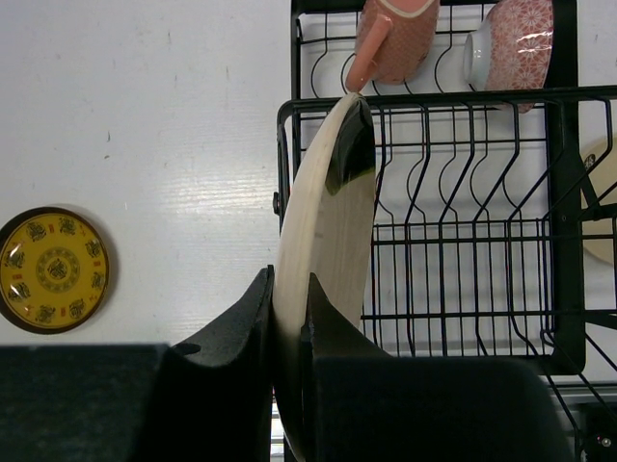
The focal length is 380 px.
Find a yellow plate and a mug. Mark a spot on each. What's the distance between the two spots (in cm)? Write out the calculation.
Yellow plate: pixel (54, 267), depth: about 45.7 cm
Mug: pixel (397, 28), depth: about 33.3 cm
Offset in the image plane: about 44.9 cm
Depth offset = 45.7 - 33.3 = 12.4 cm
Distance = sqrt(offset in the image plane^2 + depth offset^2) = sqrt(44.9^2 + 12.4^2) = 46.6 cm
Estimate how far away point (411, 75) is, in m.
0.409
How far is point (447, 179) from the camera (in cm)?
42.8
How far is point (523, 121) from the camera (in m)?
0.426
